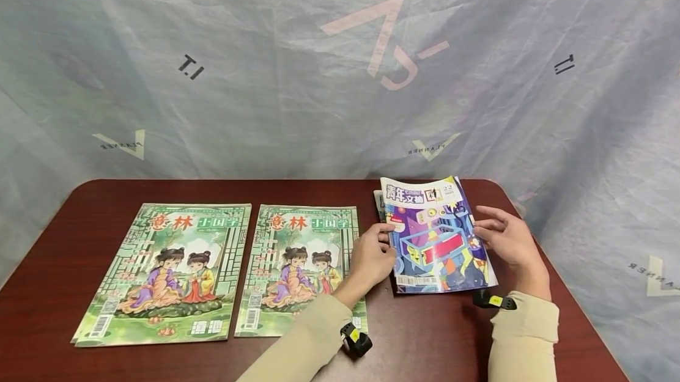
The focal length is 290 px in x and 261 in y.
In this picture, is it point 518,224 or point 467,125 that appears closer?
point 518,224

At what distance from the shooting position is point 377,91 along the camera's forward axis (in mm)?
483

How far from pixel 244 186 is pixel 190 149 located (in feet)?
0.480

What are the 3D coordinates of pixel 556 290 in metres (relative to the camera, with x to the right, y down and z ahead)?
(0.407, 0.208, 0.544)

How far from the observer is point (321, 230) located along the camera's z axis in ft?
1.962

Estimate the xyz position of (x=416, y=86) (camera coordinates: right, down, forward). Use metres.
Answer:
(0.131, -0.199, 0.497)

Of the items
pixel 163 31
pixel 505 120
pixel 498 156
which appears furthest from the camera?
pixel 498 156

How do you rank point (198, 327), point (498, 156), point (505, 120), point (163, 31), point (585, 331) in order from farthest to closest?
point (498, 156)
point (505, 120)
point (585, 331)
point (198, 327)
point (163, 31)

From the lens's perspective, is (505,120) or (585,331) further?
(505,120)

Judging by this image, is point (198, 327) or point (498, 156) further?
point (498, 156)

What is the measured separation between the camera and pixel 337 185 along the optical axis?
0.712 metres

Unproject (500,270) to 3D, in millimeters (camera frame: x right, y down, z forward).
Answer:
(308, 169, 553)

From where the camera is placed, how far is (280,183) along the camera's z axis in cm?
69.8

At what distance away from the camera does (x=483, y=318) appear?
19.99 inches

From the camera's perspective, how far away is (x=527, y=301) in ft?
1.354

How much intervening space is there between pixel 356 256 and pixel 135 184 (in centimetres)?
53.0

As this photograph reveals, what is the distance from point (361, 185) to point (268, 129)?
0.281 m

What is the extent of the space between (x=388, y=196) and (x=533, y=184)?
384 millimetres

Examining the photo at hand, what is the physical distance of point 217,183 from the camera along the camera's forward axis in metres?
0.678

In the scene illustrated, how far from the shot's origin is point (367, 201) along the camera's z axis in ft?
2.172

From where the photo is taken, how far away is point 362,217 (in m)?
0.626

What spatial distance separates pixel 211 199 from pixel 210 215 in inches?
2.15

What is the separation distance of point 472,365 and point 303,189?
1.591ft
